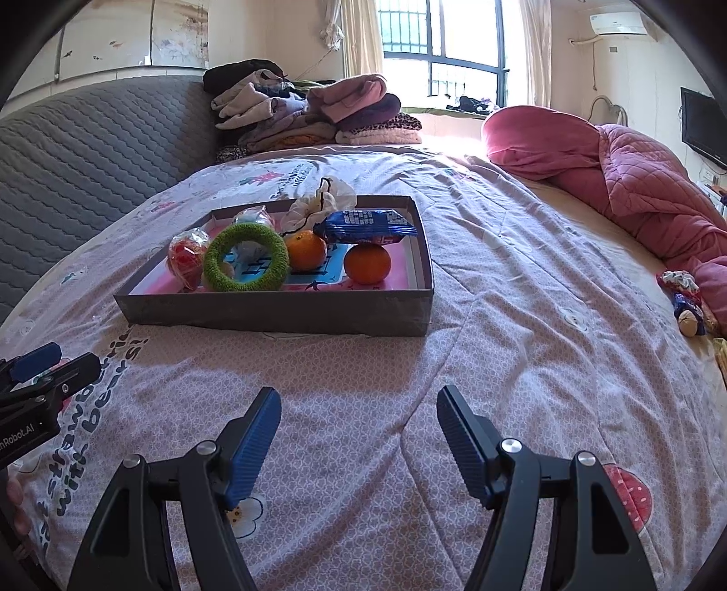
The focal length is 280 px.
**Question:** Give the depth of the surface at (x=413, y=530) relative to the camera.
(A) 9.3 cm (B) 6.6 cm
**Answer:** (A) 9.3 cm

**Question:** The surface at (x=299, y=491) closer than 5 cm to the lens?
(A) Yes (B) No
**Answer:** (B) No

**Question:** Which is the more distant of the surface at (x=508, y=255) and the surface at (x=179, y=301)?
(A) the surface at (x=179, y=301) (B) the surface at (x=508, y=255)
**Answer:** (B) the surface at (x=508, y=255)

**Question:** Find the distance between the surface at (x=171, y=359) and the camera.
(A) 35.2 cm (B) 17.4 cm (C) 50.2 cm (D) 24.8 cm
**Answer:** (B) 17.4 cm

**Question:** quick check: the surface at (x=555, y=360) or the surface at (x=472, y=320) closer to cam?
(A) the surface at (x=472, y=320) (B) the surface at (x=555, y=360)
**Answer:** (B) the surface at (x=555, y=360)

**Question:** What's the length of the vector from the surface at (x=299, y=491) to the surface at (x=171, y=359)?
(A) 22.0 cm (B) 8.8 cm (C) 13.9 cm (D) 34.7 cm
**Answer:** (C) 13.9 cm

